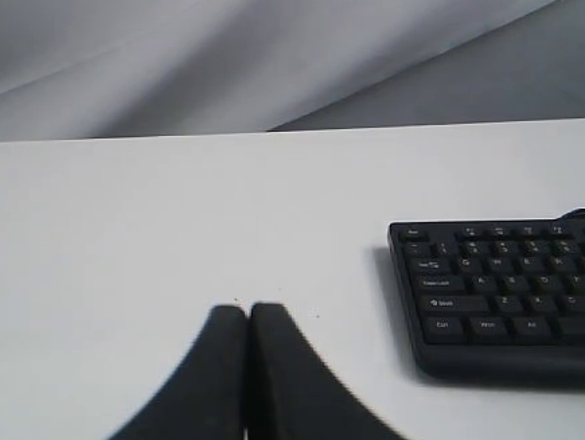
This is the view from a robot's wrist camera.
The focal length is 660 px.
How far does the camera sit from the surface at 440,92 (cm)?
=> I'd estimate 91.1cm.
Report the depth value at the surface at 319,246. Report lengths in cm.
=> Estimated at 48.8cm.
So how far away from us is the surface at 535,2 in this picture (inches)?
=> It's 33.8in away.
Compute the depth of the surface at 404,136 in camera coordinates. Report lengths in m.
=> Depth: 0.629m.
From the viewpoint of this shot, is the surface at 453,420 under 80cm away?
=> Yes
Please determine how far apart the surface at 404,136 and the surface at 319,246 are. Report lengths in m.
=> My estimate is 0.192m.
